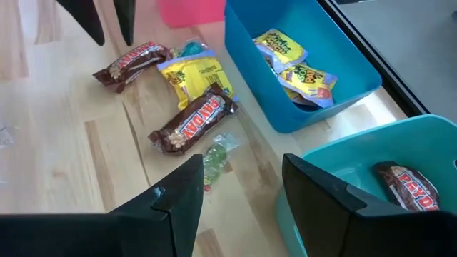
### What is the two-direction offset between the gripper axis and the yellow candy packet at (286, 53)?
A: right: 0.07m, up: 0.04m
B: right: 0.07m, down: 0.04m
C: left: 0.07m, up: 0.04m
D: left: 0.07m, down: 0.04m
A

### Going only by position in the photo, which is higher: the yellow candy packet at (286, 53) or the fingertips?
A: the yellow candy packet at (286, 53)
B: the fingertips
A

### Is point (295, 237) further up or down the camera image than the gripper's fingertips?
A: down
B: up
A

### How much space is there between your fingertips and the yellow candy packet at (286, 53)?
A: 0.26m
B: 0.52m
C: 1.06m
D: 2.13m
A

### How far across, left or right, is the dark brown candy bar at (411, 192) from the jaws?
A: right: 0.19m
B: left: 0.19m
A

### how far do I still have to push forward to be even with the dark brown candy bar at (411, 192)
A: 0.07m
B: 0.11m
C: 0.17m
B

